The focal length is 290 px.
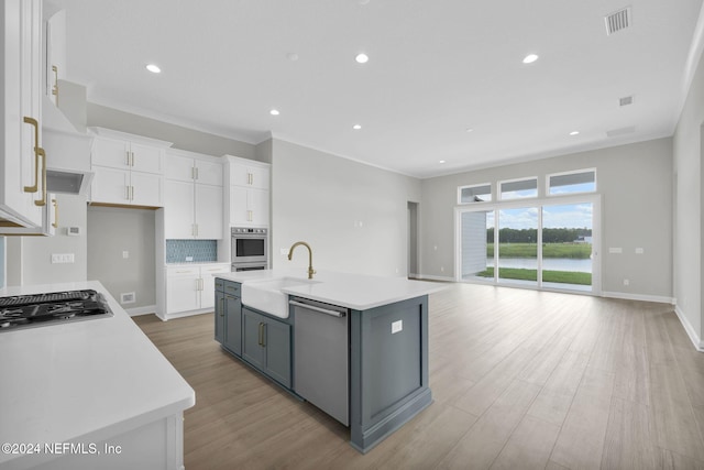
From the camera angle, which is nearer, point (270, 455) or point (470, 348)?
point (270, 455)

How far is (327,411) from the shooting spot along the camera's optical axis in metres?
1.95

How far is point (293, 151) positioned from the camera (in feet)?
19.1

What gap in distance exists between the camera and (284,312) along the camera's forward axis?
2.21 meters

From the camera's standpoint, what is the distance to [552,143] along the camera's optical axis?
19.9 feet

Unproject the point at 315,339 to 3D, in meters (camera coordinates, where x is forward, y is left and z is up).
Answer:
(2.01, 0.25, -0.72)

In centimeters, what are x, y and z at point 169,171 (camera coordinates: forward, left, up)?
(450, 280, 98)

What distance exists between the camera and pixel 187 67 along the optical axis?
11.0ft

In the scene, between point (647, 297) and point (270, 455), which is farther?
point (647, 297)

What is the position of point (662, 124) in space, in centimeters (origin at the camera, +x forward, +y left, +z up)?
(505, -537, 190)

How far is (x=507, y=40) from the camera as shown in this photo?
9.46 ft

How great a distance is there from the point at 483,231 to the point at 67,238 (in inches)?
330

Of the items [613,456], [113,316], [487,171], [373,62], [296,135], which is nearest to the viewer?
[113,316]

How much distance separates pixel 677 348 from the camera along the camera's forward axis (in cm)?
329

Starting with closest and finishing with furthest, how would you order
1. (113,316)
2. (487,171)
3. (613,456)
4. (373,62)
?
(113,316) → (613,456) → (373,62) → (487,171)

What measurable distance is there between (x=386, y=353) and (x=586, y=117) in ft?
17.4

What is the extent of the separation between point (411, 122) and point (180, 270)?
440cm

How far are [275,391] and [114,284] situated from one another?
3559 millimetres

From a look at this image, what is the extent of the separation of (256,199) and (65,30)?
300 centimetres

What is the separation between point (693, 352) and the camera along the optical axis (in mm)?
3172

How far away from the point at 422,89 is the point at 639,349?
397 centimetres

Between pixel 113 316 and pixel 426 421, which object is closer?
pixel 113 316

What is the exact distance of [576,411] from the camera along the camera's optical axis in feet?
6.96
